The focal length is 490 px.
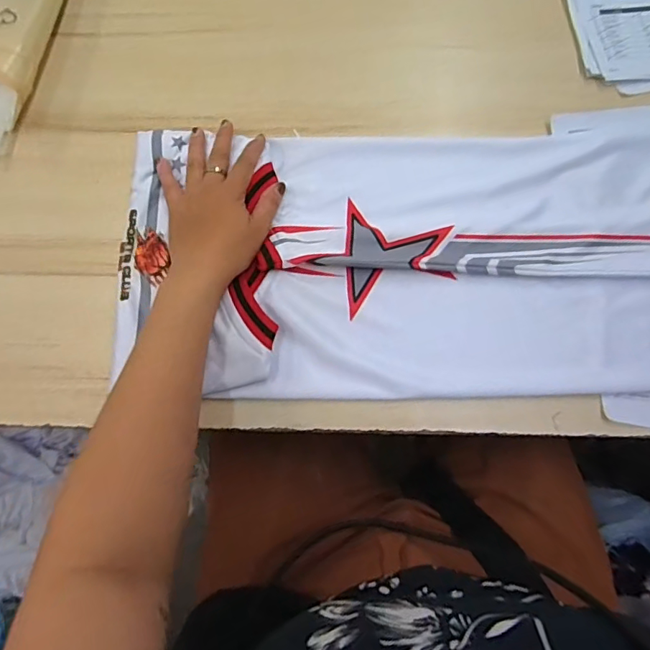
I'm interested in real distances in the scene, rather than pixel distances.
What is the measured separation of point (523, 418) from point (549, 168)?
237mm

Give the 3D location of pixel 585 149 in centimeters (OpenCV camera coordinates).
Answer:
(26.0, -17.5, 46.1)

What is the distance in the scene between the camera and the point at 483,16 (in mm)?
493

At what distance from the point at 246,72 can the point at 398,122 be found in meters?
0.17

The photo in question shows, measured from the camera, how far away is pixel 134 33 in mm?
491

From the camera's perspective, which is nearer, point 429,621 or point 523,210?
point 429,621

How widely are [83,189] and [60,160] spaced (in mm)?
41

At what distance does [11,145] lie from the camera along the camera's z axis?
475 mm

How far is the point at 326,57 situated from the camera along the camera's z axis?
0.48 metres

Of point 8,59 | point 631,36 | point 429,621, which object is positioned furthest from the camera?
point 631,36

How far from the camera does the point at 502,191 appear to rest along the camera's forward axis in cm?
45.6

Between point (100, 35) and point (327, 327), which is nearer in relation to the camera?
point (327, 327)

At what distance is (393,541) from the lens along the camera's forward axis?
410 millimetres

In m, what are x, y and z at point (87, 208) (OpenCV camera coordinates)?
(-0.236, -0.117, 0.478)

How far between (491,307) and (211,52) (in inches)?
15.36

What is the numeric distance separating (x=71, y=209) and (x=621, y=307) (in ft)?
1.74

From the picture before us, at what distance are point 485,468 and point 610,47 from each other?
0.46 metres

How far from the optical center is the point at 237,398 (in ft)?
1.43

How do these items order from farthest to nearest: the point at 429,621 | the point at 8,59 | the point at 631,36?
the point at 631,36
the point at 8,59
the point at 429,621

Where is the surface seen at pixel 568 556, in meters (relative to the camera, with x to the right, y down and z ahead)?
(0.209, 0.193, 0.457)

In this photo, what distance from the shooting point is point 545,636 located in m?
0.27

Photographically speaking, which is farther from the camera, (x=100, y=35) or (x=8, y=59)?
(x=100, y=35)

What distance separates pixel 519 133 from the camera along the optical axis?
47.6cm
